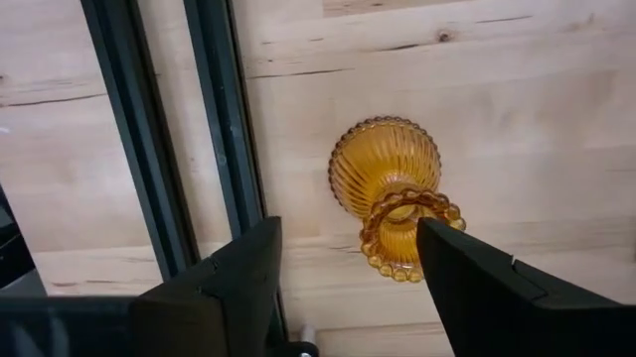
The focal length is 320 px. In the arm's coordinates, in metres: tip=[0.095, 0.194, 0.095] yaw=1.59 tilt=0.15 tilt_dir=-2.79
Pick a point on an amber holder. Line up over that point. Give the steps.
Amber holder: at (385, 164)
Where the gripper would land: (346, 194)
Offset right in the image ≈ 0.019 m
Offset up in the image ≈ 0.017 m
Image right, in the arm's axes = (cos(yaw), sin(yaw)) = (cos(1.59), sin(1.59)) = (-0.019, 1.000)
Image up, in the arm's axes = (-sin(yaw), cos(yaw)) = (-1.000, -0.019)
Move = offset right × image right + offset up × image up = 0.019 × (-0.019, 1.000) + 0.017 × (-1.000, -0.019) = (-0.017, 0.019) m
Goal = tip + move = (0.095, 0.194) + (-0.017, 0.019) = (0.078, 0.213) m
Distance to move = √((-0.017)² + 0.019²) = 0.025 m
Lined up already (within 0.02 m)? 0.025 ≥ 0.02, so no
